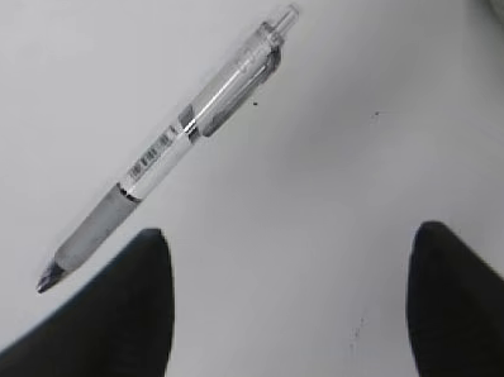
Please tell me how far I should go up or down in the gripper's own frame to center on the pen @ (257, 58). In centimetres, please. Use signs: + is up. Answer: 0.7
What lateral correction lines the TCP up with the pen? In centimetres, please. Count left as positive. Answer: 1.1
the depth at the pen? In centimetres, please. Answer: 22.7
